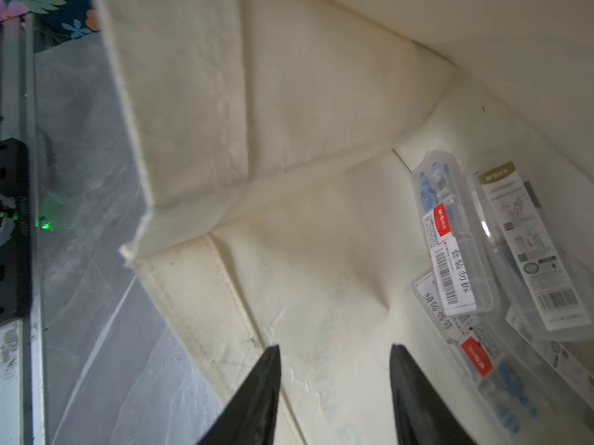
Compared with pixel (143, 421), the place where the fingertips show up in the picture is higher.
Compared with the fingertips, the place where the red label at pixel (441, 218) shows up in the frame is higher.
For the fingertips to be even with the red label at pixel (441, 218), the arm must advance 4 in.
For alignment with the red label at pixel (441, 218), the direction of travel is right.
